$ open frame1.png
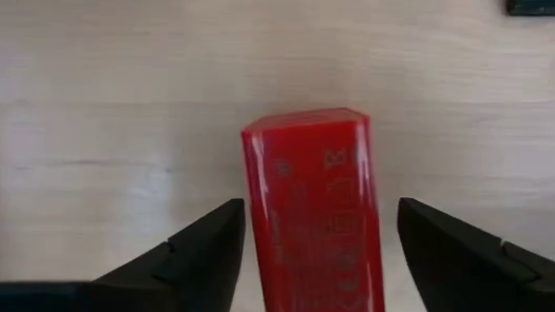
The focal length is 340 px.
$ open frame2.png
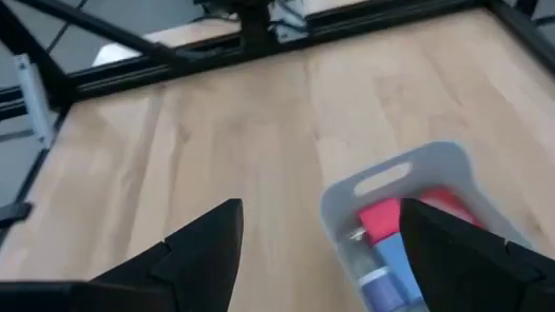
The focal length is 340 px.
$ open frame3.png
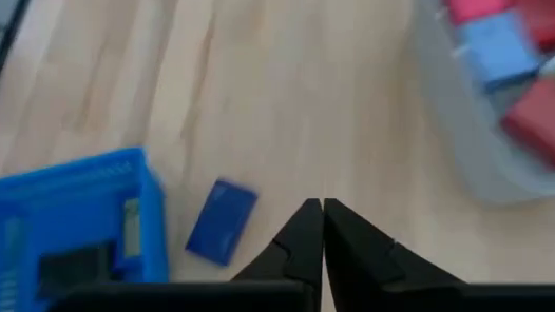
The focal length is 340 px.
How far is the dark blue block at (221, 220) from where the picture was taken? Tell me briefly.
Estimated at 25.9cm.

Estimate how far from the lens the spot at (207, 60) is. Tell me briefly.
The depth is 33.5cm.

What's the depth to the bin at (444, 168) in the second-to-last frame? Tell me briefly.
It's 30.4cm away.

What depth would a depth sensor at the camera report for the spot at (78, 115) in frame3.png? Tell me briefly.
The spot at (78, 115) in frame3.png sits about 33.7cm away.

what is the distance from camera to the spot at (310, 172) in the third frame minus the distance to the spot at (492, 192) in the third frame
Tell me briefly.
Around 5.6cm, I think.

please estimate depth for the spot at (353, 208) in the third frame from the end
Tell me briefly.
Roughly 6.8cm.

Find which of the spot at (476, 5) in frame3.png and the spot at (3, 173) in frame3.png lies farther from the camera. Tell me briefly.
Farther: the spot at (3, 173) in frame3.png

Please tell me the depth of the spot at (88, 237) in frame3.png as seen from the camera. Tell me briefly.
The spot at (88, 237) in frame3.png sits about 28.7cm away.

